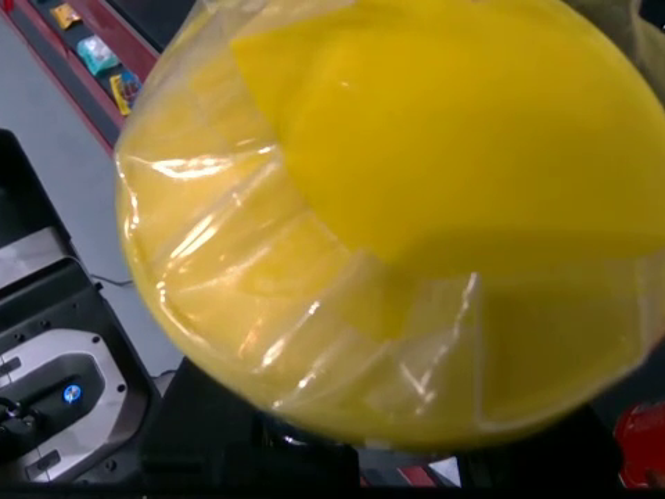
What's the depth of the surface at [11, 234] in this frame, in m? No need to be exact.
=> 0.5
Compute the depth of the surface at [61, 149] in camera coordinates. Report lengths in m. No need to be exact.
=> 1.6
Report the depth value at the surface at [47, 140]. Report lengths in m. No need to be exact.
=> 1.7
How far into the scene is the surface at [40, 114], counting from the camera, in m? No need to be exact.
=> 1.7
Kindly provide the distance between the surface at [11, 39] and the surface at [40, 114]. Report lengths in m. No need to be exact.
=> 0.5
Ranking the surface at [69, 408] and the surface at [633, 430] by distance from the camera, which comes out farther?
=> surface at [69, 408]
